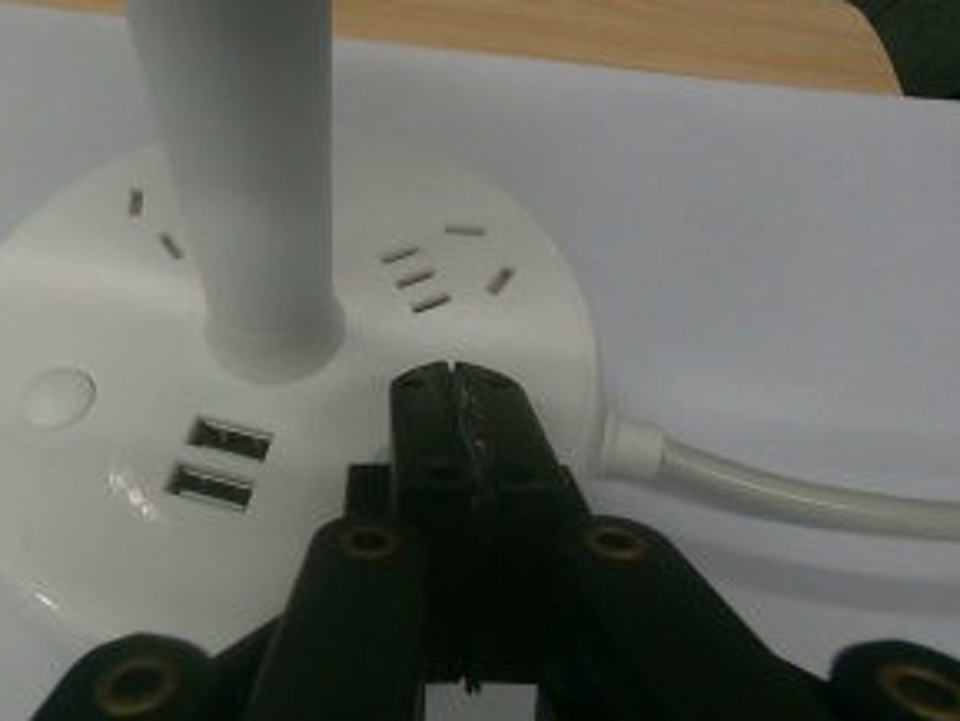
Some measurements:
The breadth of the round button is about twelve millimetres.
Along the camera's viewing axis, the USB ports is one hundred nineteen millimetres out.
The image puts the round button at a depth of one hundred twenty-three millimetres.
